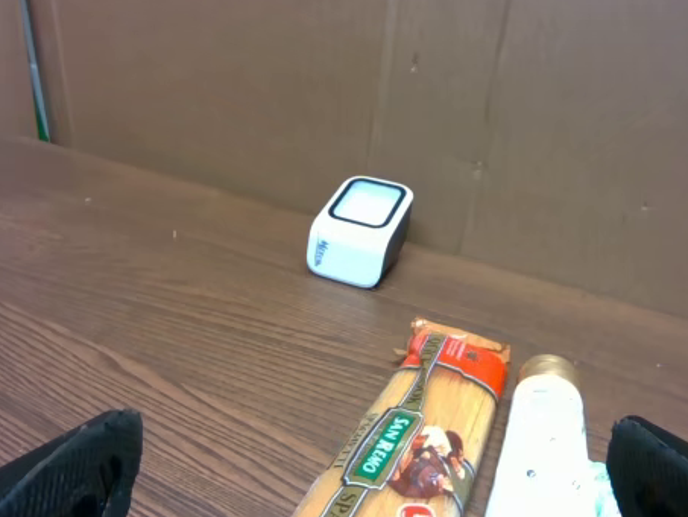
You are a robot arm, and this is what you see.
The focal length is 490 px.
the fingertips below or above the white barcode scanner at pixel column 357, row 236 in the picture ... below
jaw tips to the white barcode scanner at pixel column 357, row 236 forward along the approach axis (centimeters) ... 41.9
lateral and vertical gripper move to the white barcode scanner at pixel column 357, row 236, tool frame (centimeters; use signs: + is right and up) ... [-2.2, -12.8]
